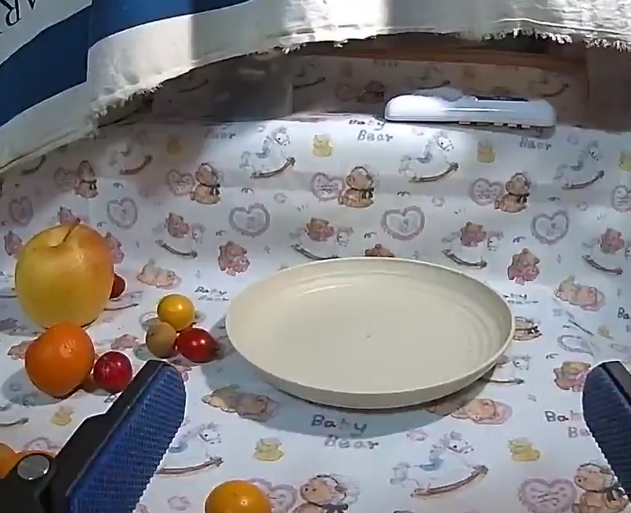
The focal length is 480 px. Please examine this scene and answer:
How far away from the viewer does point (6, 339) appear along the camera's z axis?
361 millimetres

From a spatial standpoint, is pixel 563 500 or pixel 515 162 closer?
pixel 563 500

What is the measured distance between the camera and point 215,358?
0.329m

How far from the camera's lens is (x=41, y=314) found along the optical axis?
327 mm

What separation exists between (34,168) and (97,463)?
1.457 feet

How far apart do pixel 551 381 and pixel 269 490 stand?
17.8 centimetres

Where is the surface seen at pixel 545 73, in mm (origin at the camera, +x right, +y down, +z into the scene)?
(251, -203, 462)

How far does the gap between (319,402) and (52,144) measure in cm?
31.4

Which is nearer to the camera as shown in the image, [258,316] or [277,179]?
[258,316]

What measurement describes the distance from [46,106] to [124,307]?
0.192m

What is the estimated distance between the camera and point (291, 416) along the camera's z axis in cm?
26.2

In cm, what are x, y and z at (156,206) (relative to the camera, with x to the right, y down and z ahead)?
(-14.7, -4.3, 42.4)

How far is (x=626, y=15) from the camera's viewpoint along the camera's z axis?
0.271 m

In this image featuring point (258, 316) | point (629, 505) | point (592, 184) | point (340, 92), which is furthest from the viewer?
point (340, 92)

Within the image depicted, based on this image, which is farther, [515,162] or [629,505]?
[515,162]

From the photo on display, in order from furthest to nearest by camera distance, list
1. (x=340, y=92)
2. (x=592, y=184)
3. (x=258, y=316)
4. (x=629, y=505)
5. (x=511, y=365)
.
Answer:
(x=340, y=92), (x=592, y=184), (x=258, y=316), (x=511, y=365), (x=629, y=505)

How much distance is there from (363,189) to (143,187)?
0.200 metres

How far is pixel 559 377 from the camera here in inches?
10.35

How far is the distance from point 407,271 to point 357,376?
14.6 centimetres

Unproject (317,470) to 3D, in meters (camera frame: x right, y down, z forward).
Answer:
(-0.001, 0.104, 0.219)

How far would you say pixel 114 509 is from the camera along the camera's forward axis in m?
0.072

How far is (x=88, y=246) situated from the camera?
0.349m

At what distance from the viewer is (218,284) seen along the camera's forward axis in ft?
1.461
